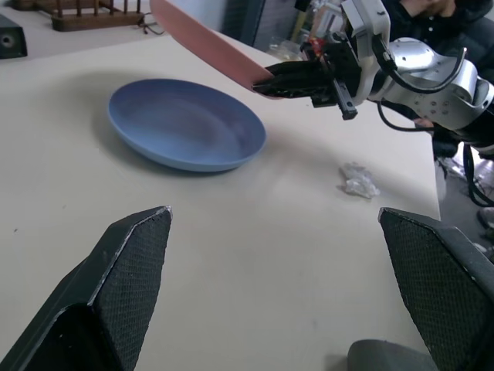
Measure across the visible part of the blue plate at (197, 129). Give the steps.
Real span ≈ 18.2 cm
Edges: (108, 103), (262, 148)
Span in pixels = √((262 − 108)² + (148 − 103)²) = 160 px
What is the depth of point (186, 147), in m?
0.352
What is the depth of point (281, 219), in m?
0.315
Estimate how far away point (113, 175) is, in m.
0.292
